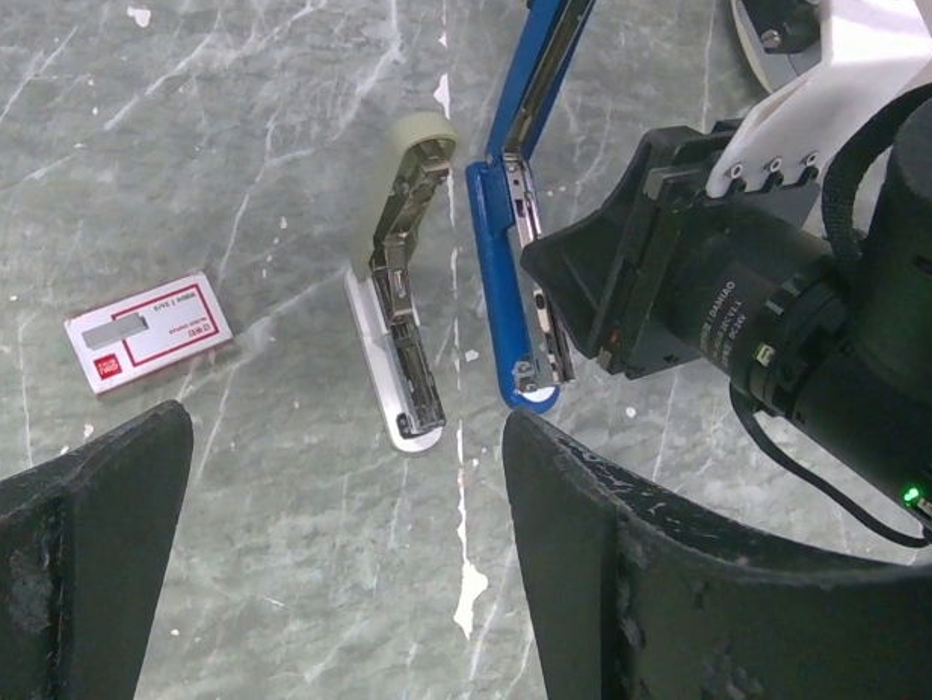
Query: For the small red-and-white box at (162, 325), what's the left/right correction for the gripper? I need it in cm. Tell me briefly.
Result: For the small red-and-white box: 9.4 centimetres left.
